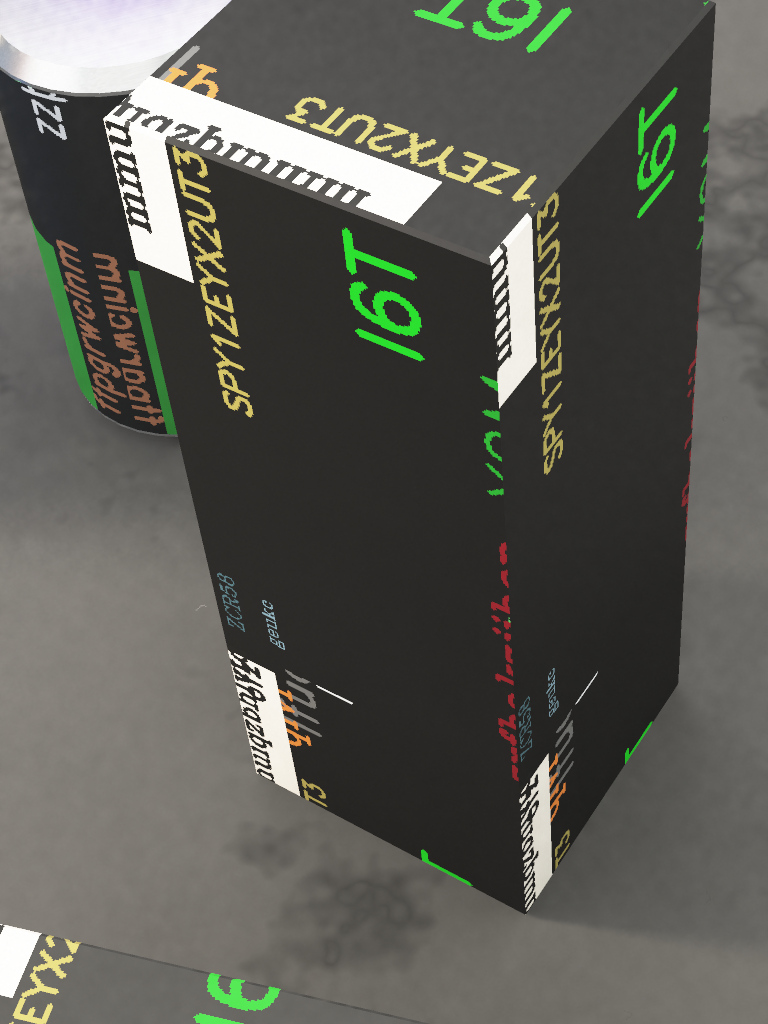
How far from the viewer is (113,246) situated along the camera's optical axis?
48.4cm

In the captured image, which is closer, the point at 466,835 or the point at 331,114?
the point at 331,114

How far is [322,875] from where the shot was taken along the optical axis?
0.45 meters

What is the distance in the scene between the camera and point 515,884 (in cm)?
43.1

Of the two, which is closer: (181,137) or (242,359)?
(181,137)

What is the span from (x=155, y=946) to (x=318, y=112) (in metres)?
0.21

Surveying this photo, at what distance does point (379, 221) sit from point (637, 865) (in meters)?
0.20

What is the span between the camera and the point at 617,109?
31.2 centimetres

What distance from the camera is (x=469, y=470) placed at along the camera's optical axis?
0.33 meters

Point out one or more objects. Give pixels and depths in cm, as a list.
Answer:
- box [435,392]: 32.2 cm

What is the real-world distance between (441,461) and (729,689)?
0.16 meters

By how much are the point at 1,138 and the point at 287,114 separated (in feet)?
1.09

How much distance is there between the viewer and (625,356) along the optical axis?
35.6 centimetres

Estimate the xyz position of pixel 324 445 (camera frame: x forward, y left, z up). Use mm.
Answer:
(352, 10, 12)

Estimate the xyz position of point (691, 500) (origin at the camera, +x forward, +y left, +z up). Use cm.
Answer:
(51.2, -7.8, 0.3)

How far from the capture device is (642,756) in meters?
0.46

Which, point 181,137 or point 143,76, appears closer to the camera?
point 181,137

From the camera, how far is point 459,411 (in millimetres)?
322
